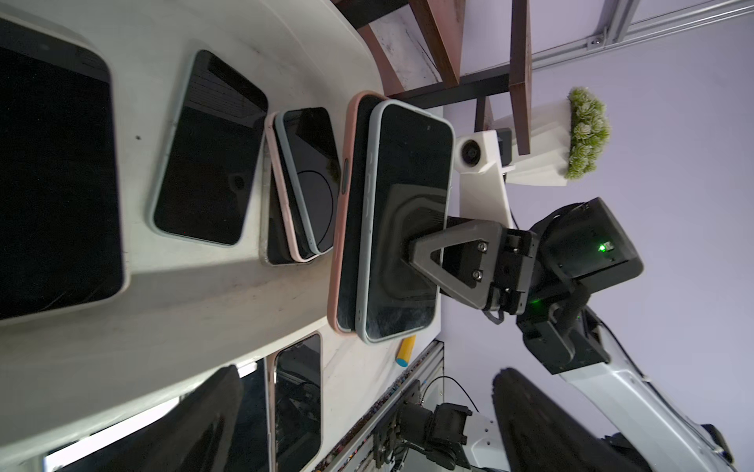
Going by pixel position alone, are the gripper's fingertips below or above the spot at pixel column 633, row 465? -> Above.
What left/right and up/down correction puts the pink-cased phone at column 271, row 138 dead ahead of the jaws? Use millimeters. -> 99 mm left, 47 mm up.
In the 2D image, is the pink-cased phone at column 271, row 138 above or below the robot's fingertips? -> Above.
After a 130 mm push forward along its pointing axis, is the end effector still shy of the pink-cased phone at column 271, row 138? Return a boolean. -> True
